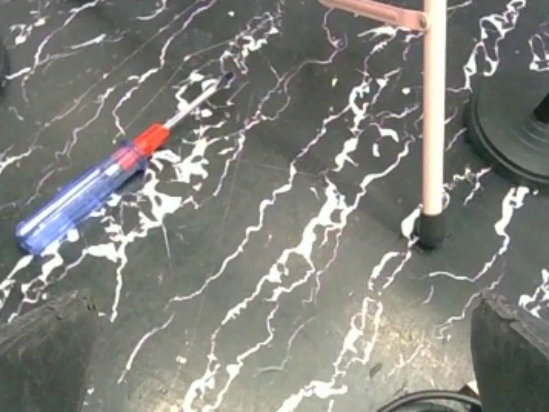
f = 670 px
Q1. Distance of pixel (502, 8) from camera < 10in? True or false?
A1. false

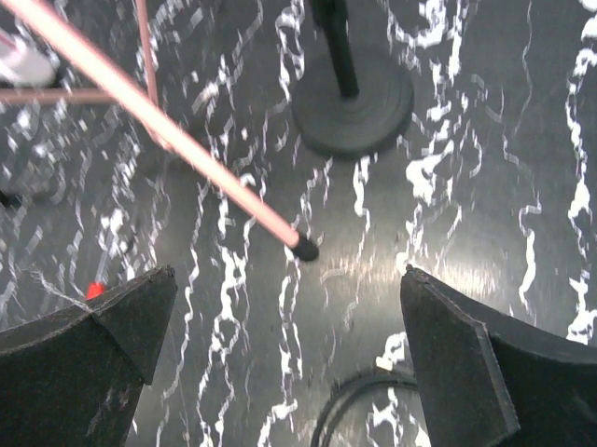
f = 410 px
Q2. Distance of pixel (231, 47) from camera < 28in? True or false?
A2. true

